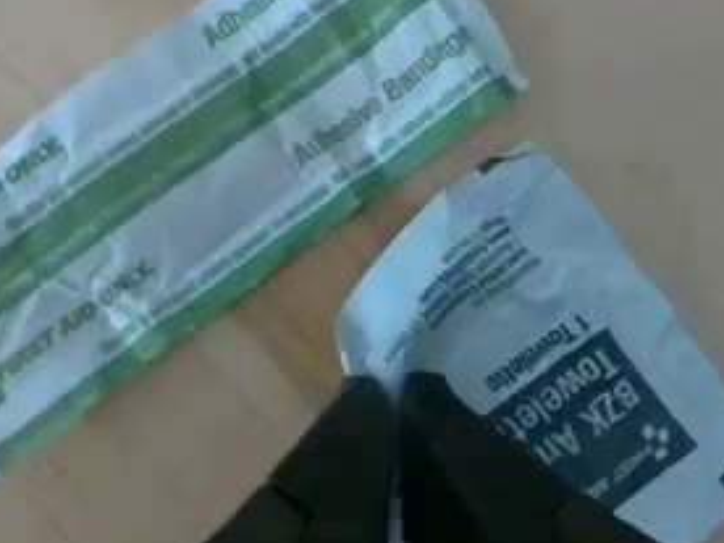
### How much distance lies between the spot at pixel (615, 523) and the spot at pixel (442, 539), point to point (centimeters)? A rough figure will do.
It comes to 2 centimeters.

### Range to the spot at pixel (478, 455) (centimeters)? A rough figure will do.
The spot at pixel (478, 455) sits about 8 centimeters away.

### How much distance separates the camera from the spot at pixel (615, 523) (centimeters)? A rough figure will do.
I'd say 7 centimeters.

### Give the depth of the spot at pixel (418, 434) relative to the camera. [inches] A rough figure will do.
That's 3 inches.

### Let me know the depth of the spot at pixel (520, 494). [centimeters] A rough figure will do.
Approximately 7 centimeters.

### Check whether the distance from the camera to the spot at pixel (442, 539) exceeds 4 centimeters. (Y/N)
Y

